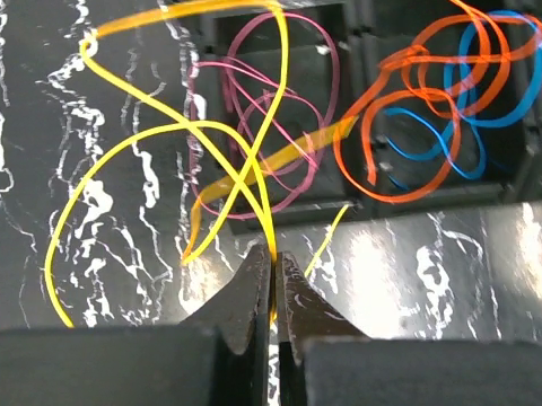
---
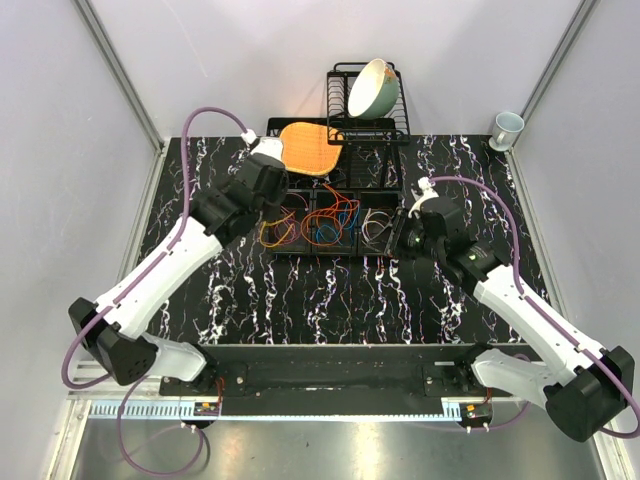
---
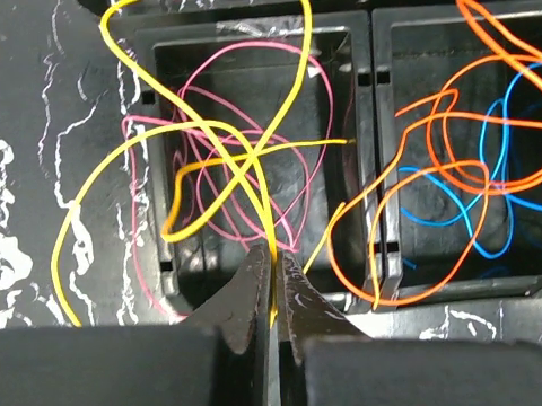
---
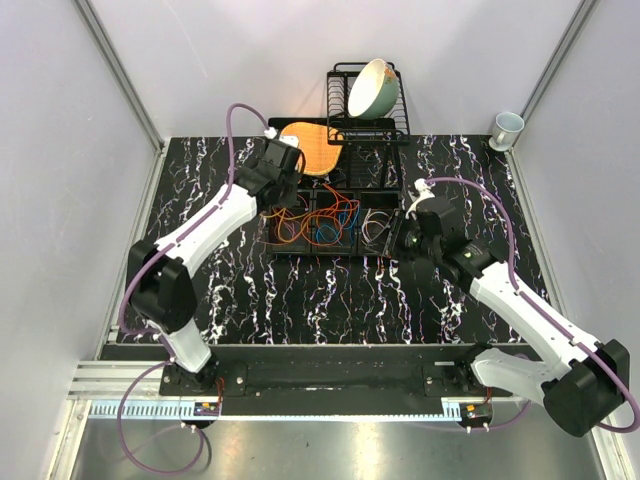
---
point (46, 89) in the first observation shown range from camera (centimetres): 42.5
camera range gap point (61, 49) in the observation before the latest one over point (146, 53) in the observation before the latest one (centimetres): 7.6
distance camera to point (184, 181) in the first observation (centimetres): 41.2
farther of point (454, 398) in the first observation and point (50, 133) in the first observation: point (50, 133) in the first observation
